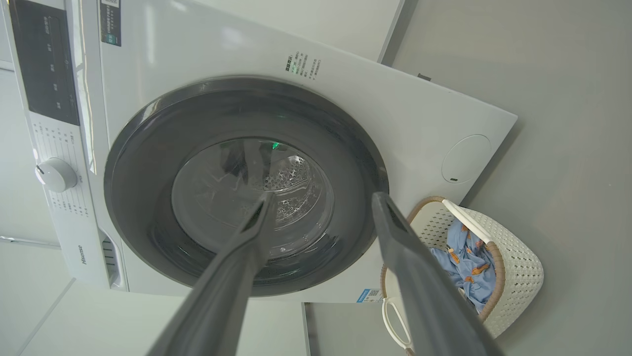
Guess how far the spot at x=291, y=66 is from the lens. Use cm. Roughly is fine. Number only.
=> 34
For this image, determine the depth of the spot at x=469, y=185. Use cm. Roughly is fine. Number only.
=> 50
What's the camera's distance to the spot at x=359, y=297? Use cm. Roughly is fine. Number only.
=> 66
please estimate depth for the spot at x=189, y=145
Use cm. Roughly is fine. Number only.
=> 36
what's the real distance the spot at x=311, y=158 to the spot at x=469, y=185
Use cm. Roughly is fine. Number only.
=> 34
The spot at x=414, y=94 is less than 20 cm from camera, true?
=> No
